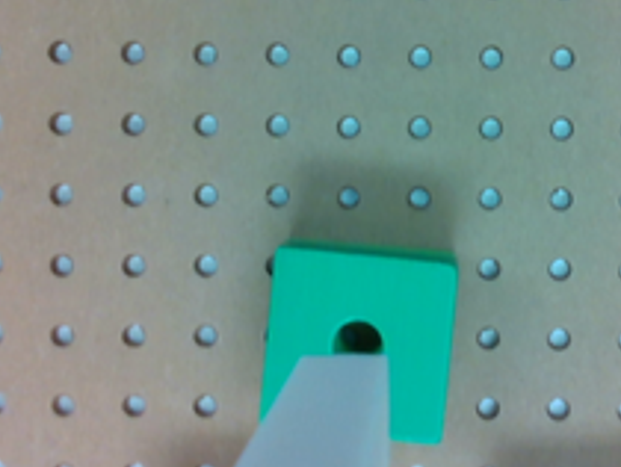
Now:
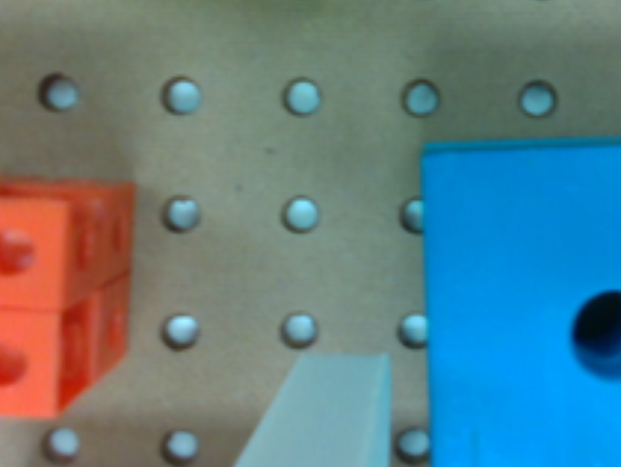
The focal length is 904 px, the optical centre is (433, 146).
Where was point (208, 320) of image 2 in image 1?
out of view
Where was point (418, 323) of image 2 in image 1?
out of view
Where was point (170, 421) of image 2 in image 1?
out of view
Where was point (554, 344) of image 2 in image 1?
out of view
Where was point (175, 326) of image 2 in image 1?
out of view
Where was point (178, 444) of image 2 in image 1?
out of view
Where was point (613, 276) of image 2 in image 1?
out of view
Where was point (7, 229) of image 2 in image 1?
out of view
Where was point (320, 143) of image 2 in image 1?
out of view
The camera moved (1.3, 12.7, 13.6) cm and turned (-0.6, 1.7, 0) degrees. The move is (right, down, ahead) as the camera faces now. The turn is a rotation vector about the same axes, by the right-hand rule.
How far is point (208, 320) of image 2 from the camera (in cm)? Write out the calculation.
Same point in image 1: out of view, so can't triangulate
Estimated depth ~ 19.6 cm
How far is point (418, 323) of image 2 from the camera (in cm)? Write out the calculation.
Same point in image 1: out of view, so can't triangulate
Estimated depth ~ 19.8 cm
